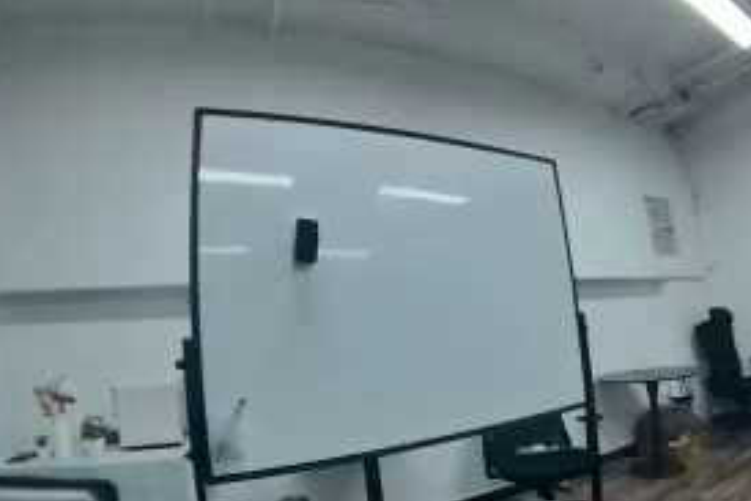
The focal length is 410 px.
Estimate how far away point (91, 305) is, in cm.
181.4
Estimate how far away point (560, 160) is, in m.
3.22
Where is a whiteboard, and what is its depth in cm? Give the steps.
Pixel: (379, 288)
Edge pixels: (346, 125), (395, 453)
Size in pixels = sqrt((395 - 346)**2 + (453 - 125)**2) = 332 px
True size ~ 93.0 cm
Distance from the camera = focal length * true size / size in pixels = 410 * 93.0 / 332 = 114.8 cm
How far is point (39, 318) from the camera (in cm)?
168.8
